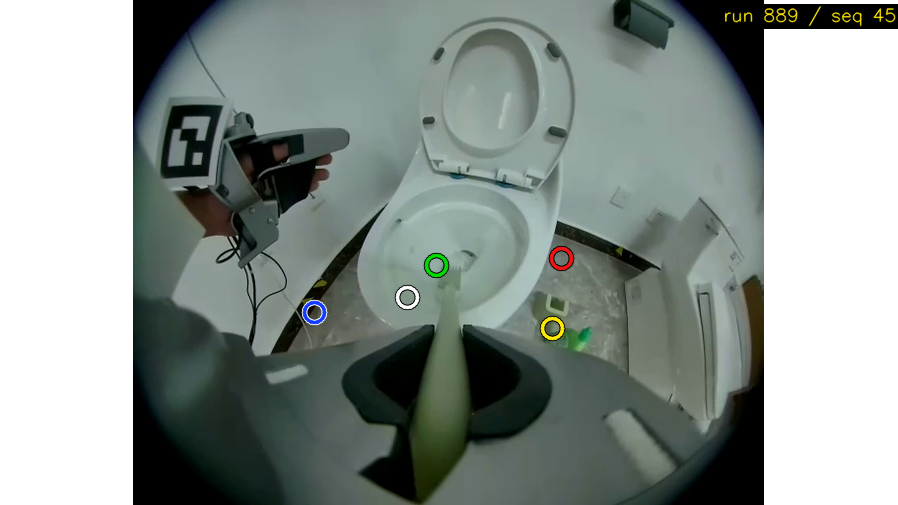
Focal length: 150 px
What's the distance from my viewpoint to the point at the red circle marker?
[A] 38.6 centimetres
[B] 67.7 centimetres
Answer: [B] 67.7 centimetres
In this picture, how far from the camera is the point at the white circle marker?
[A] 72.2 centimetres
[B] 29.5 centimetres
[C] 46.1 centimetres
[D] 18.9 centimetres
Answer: [B] 29.5 centimetres
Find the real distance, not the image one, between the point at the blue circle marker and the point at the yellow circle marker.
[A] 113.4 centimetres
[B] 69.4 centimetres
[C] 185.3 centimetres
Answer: [A] 113.4 centimetres
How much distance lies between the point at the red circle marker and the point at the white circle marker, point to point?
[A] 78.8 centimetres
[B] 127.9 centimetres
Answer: [A] 78.8 centimetres
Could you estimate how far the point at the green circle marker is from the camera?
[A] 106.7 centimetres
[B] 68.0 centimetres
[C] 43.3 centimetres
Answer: [C] 43.3 centimetres
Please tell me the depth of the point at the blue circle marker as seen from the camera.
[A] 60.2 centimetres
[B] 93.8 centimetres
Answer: [A] 60.2 centimetres
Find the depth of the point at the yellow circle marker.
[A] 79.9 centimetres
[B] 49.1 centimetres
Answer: [B] 49.1 centimetres
